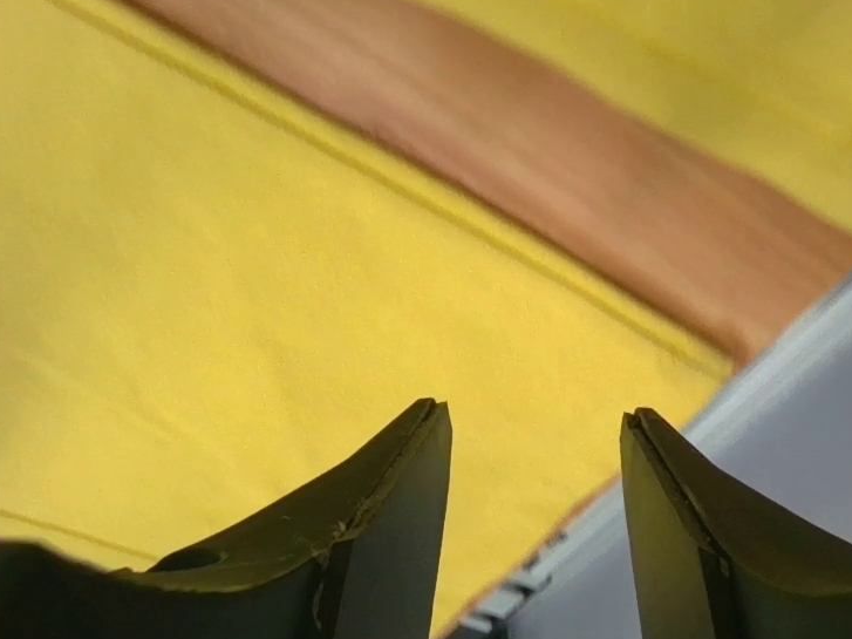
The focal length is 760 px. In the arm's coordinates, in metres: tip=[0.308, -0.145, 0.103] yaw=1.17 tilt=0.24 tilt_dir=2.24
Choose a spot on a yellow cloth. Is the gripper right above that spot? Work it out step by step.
Yellow cloth: at (140, 286)
Spot straight below the gripper: (502, 210)
Error right in the picture ~ -0.109 m
Error up in the picture ~ -0.019 m
Picture right, in the arm's axes = (cos(yaw), sin(yaw)) = (cos(1.17), sin(1.17)) = (0.390, 0.921)
Picture up, in the arm's axes = (-sin(yaw), cos(yaw)) = (-0.921, 0.390)
Move = error right * picture right + error up * picture up = -0.109 * (0.390, 0.921) + (-0.019) * (-0.921, 0.390) = (-0.025, -0.108) m
Target = tip + move = (0.308, -0.145) + (-0.025, -0.108) = (0.283, -0.253) m
Distance to move = sqrt((-0.025)**2 + (-0.108)**2) = 0.111 m
Lined up (within 0.02 m)? 0.111 >= 0.02, so no
